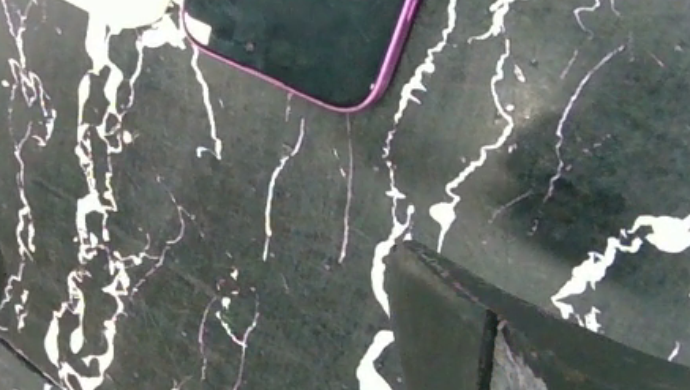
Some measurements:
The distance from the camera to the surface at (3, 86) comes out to 10.9 in.
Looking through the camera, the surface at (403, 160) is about 8.1 in away.
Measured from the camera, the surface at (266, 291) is 9.6 in away.
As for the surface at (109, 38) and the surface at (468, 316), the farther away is the surface at (109, 38).
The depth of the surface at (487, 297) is 4.4 in.
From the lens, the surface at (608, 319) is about 7.7 in away.
